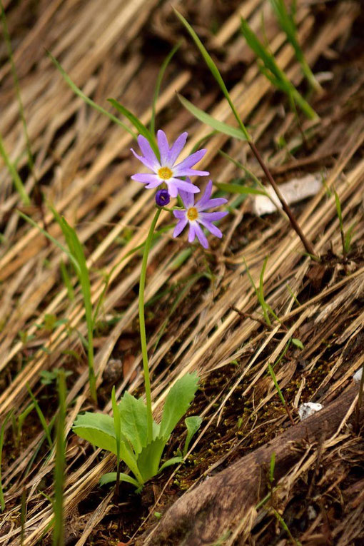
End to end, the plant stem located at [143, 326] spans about 92 mm.
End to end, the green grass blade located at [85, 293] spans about 87 mm.
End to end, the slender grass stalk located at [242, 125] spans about 134 mm.
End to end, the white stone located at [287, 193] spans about 43 mm.
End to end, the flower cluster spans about 53 mm.
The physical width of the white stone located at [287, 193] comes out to 12 mm.
